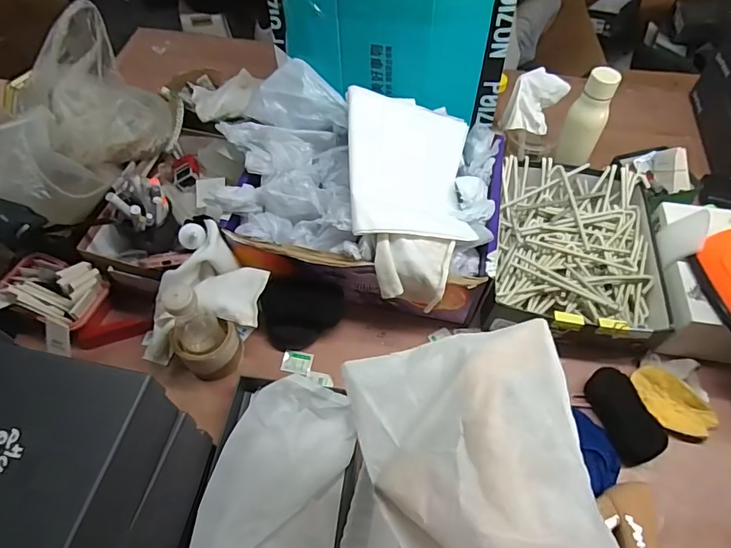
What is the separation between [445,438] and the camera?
0.37 metres

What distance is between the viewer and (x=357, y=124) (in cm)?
68.9

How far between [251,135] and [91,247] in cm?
31.3

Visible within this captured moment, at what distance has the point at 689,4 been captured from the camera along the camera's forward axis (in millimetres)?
1834

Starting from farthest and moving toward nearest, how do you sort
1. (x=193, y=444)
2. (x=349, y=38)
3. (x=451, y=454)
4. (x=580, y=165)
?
(x=580, y=165)
(x=349, y=38)
(x=193, y=444)
(x=451, y=454)

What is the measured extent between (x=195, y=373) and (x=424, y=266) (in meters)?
0.38

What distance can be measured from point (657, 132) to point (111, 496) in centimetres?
115.8

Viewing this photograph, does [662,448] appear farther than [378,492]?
Yes

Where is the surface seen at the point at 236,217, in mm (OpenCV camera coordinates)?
(-194, -86, 711)

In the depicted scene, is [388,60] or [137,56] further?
[137,56]

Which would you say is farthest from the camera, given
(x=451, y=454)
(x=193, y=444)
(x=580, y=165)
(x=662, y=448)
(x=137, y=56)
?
(x=137, y=56)

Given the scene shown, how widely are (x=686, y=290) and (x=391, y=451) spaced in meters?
0.55

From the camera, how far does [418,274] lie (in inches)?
25.47

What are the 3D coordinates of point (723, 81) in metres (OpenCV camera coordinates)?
(0.735, -0.395, 0.970)

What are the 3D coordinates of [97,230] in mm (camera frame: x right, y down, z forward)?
(-428, -69, 752)

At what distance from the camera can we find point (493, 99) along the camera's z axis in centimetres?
74.8

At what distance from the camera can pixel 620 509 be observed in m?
0.58

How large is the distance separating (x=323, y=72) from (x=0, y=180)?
495 mm

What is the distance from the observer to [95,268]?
72.1 centimetres

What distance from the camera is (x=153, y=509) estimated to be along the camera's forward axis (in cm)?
47.8

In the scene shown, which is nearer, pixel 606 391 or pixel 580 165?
pixel 606 391

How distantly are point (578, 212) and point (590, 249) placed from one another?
7.0 centimetres

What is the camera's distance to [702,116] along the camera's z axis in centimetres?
101.9
